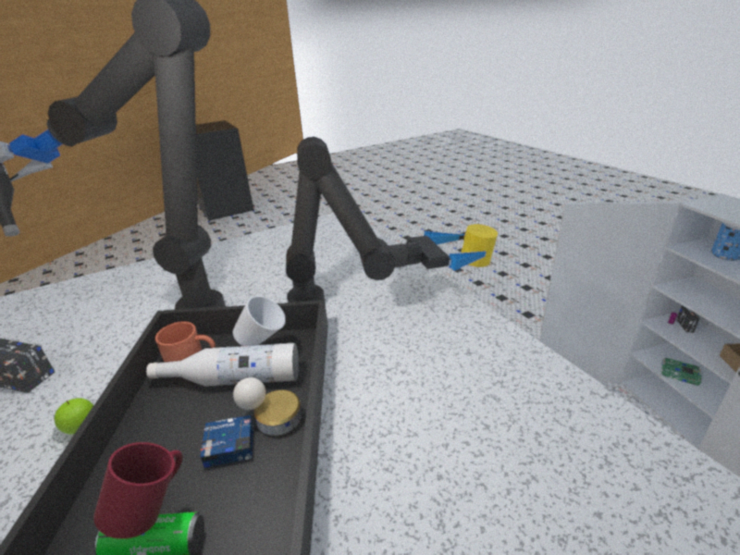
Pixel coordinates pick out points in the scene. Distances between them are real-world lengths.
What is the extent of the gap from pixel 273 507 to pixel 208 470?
0.464 feet

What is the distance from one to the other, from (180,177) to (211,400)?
1.552ft

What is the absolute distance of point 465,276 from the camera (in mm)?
2810

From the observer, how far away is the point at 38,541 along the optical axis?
62.0 cm

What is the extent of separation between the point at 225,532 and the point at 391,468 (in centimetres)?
27.0

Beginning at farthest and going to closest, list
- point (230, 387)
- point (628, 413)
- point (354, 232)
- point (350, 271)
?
point (350, 271)
point (354, 232)
point (230, 387)
point (628, 413)

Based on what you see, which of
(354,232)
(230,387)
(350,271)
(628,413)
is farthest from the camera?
(350,271)

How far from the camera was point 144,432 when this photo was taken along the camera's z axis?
0.813 m

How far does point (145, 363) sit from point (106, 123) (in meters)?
0.574

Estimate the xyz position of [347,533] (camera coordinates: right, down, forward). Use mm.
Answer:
(-33, 375, 637)

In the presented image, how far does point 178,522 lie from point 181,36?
0.781m

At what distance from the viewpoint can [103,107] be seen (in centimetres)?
94.1

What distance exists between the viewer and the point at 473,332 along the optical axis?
3.359 ft

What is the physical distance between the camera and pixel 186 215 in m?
0.982

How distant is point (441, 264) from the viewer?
105.5 centimetres

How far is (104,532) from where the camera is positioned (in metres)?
0.565

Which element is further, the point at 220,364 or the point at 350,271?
the point at 350,271

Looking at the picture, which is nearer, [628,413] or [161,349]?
[628,413]

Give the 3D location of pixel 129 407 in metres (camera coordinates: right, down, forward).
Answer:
(-0.481, 0.259, 0.868)

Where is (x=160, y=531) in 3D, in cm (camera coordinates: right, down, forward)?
(-28.8, 34.9, 59.8)

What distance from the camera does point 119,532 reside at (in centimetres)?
56.4

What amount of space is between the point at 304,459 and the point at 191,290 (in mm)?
597
